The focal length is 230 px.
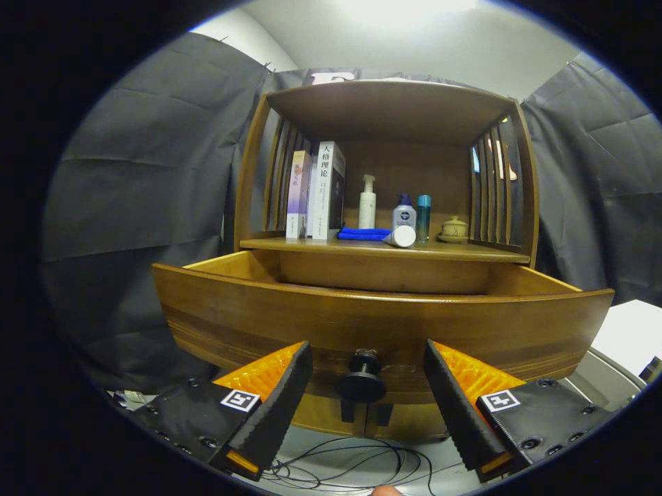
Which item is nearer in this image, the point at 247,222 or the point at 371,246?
the point at 371,246

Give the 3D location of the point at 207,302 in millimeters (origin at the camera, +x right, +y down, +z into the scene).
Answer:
(-119, 55, 184)

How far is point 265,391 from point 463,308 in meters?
0.136

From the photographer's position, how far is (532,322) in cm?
11.6

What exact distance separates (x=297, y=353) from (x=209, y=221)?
0.885 metres

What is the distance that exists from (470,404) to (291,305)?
13.5cm

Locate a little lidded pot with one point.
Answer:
[454, 229]

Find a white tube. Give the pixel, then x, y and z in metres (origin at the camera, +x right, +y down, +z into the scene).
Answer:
(400, 236), at (0.110, -0.021, 0.345)

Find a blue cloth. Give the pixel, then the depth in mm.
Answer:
(363,234), 525 mm

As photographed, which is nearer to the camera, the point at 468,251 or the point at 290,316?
the point at 290,316

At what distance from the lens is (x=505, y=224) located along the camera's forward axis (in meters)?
0.366

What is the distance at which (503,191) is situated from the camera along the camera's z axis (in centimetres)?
38.7

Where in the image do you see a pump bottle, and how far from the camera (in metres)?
(368,202), 0.573 metres

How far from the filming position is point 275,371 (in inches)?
4.13

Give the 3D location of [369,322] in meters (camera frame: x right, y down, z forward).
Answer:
(0.025, 0.059, 0.147)

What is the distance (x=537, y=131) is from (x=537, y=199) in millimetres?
1491

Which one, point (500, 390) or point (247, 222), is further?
point (247, 222)

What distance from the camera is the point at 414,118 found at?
469mm

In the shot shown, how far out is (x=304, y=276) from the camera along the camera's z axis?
0.501 m

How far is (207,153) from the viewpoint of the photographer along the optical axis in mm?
813

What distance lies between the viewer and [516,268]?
287mm

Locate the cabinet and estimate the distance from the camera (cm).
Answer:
(389, 110), 44.6 cm
